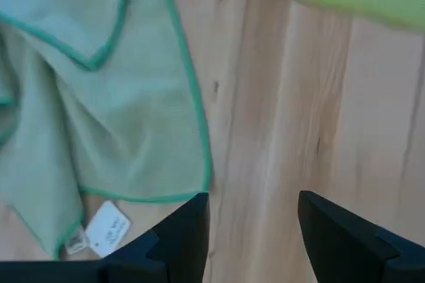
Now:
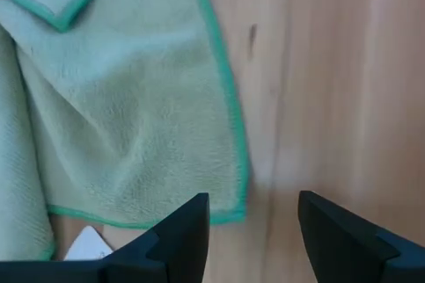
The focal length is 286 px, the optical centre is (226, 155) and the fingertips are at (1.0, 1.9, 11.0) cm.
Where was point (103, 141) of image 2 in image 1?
[120, 146]
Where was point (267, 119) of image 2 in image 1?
[222, 140]
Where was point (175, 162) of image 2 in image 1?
[167, 161]
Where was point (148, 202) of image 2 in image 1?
[149, 186]
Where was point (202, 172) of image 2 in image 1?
[183, 169]
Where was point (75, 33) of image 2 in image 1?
[100, 72]
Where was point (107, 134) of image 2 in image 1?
[123, 142]
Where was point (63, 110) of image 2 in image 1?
[92, 124]
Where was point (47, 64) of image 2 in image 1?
[81, 92]
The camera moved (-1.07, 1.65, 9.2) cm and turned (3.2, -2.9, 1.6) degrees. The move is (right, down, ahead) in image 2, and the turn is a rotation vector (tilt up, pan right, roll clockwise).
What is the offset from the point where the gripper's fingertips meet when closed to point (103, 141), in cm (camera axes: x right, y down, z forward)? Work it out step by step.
In image 1: (120, 146)
Lens distortion: small
Corrected for the turn = (120, 146) rotated by (-3.2, 2.9, -1.6) degrees = (136, 165)
Shift in x = 136 - 103 = 33 px
Pixels from centre = 136 - 226 = -90 px
Depth = (focal length * move right - pixels from centre * move ahead) / shift = (286 * (-1.07) - (-90) * 9.2) / 33 = (-306.02 - (-828)) / 33 = 521.98 / 33 = 15.8 cm
Right of the camera = (x - centre x) * depth / focal length = (103 - 226) * 15.8 / 286 = -6.8 cm
Down from the camera = (y - centre y) * depth / focal length = (141 - 155) * 15.8 / 286 = -0.8 cm
From the fingertips = (right, down, depth) - fingertips = (-6.8, -0.8, 15.8) - (1.0, 1.9, 11.0) = (-7.8, -2.7, 4.8) cm
Between the fingers? no
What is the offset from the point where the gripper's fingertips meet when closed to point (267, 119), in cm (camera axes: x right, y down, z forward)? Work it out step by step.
In image 1: (222, 140)
Lens distortion: small
Corrected for the turn = (222, 140) rotated by (-3.2, 2.9, -1.6) degrees = (236, 156)
Shift in y = 156 - 119 = 37 px
Pixels from centre = 156 - 155 = 1 px
Depth = (focal length * move down - pixels from centre * move ahead) / shift = (286 * 1.65 - 1 * 9.2) / 37 = (471.9 - 9.2) / 37 = 462.7 / 37 = 12.5 cm
Right of the camera = (x - centre x) * depth / focal length = (267 - 226) * 12.5 / 286 = 1.8 cm
Down from the camera = (y - centre y) * depth / focal length = (119 - 155) * 12.5 / 286 = -1.6 cm
From the fingertips = (right, down, depth) - fingertips = (1.8, -1.6, 12.5) - (1.0, 1.9, 11.0) = (0.8, -3.5, 1.5) cm
Between the fingers? no
